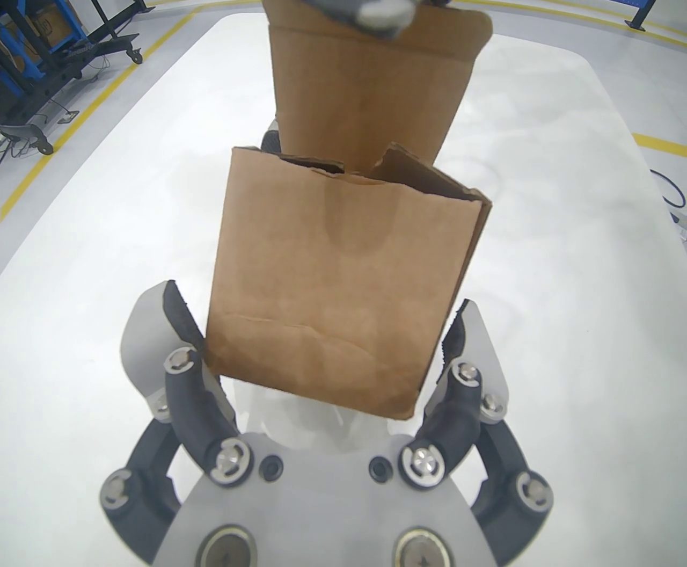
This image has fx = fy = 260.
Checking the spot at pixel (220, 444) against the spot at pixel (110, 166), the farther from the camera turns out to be the spot at pixel (110, 166).
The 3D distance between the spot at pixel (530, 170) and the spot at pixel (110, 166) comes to 16.5 in.
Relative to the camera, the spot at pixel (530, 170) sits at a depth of 9.2 in.
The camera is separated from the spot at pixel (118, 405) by 6.1 in.
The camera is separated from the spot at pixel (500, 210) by 8.4 in.
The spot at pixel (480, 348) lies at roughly 3.7 in from the camera.
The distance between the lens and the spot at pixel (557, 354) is 6.3 in.
